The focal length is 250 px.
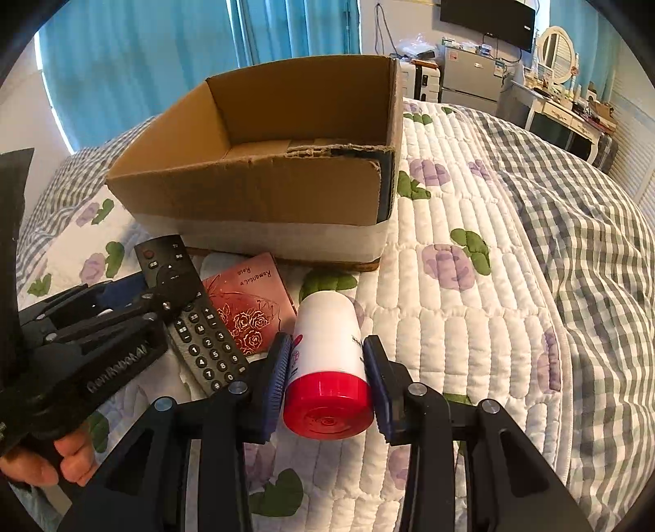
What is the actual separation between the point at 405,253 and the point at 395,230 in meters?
0.025

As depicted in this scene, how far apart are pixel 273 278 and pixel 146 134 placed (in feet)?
0.622

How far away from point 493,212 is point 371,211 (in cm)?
15.8

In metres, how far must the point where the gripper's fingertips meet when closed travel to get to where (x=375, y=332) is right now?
0.041

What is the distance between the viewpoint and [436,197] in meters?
0.222

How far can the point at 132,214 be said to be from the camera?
6.61 inches

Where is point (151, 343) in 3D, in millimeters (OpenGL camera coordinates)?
(-74, -29, -85)

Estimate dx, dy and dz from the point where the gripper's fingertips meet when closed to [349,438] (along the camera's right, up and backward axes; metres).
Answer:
(0.013, -0.065, -0.003)

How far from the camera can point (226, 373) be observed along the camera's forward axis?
14.7 centimetres

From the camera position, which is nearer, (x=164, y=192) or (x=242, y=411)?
(x=242, y=411)

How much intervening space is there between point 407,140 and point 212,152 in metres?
0.246

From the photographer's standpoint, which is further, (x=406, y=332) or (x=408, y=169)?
(x=408, y=169)

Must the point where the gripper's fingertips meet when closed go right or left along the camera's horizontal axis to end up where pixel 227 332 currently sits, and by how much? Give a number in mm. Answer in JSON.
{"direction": "left", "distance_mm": 67}

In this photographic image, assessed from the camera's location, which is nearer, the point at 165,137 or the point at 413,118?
the point at 165,137

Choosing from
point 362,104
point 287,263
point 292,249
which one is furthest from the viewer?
point 362,104

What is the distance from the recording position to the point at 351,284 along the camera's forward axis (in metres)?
0.184

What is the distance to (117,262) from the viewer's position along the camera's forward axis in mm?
211

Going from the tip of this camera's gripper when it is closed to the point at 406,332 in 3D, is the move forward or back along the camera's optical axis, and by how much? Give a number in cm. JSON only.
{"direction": "forward", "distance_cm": 2.2}

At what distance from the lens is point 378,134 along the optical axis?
26.0cm

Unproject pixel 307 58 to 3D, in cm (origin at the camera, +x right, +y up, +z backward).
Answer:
(-2.0, 22.4, -18.9)

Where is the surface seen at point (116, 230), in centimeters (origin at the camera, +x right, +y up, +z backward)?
(-26.1, 5.5, -22.9)

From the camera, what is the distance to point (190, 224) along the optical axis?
6.41 inches

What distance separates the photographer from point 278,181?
11.6 centimetres

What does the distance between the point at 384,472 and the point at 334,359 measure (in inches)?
3.79

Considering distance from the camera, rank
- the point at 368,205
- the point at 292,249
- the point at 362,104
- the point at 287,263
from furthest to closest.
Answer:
the point at 362,104 > the point at 287,263 > the point at 292,249 > the point at 368,205

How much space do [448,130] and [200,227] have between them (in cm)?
33.3

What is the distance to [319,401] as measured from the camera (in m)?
0.080
